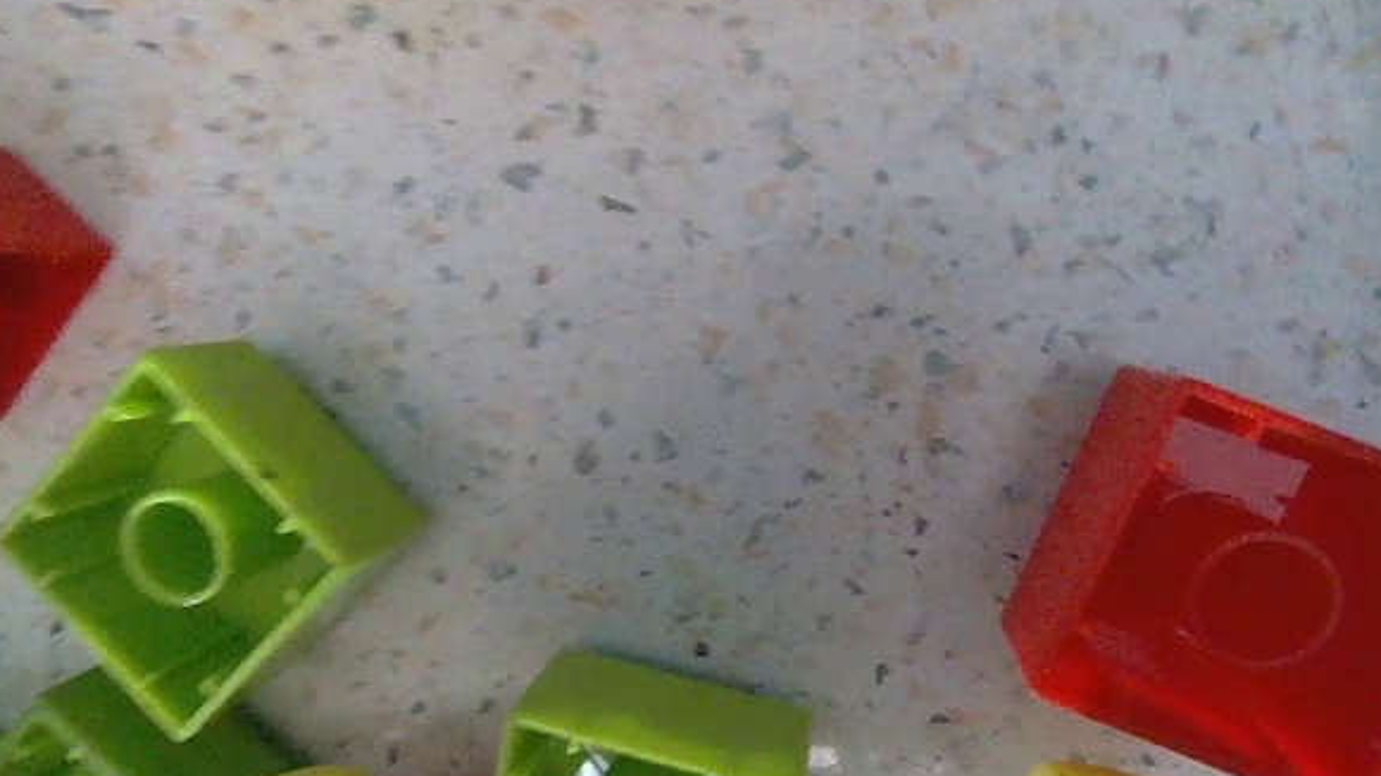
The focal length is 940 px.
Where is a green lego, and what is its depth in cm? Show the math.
Pixel: (215, 517)
Edges: (84, 635), (317, 407)
Span in pixels = √((317 − 84)² + (635 − 407)²) = 326 px
Real span ≈ 3.6 cm
Depth = focal length × real span ÷ span in pixels = 940 × 3.6 ÷ 326 = 10.4 cm
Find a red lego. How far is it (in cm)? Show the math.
Pixel: (1227, 596)
Edges: (1181, 751), (1313, 424)
Span in pixels = √((1313 − 1181)² + (751 − 424)²) = 353 px
Real span ≈ 3.2 cm
Depth = focal length × real span ÷ span in pixels = 940 × 3.2 ÷ 353 = 8.5 cm
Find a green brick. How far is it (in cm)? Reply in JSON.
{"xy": [89, 767], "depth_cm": 11.5}
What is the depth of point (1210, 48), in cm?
9.5
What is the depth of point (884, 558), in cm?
11.0
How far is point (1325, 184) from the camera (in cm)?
9.5
